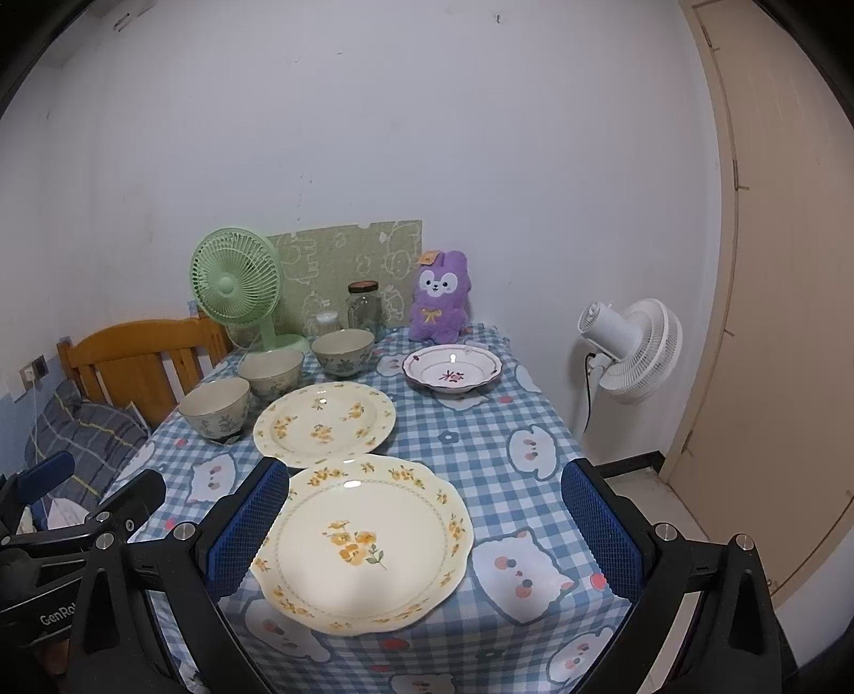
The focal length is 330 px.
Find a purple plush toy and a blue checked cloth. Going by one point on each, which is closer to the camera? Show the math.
Purple plush toy: at (437, 314), depth ~ 72.1 cm
Blue checked cloth: at (499, 442), depth ~ 43.0 cm
Comparison: 43.0 < 72.1
Closer: blue checked cloth
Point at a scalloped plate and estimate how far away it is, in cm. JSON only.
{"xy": [369, 541], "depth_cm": 29.0}
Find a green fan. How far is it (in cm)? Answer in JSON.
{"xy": [235, 268], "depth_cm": 53.9}
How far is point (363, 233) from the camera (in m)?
0.743
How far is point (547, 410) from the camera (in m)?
0.491
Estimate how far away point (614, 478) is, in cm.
120.2
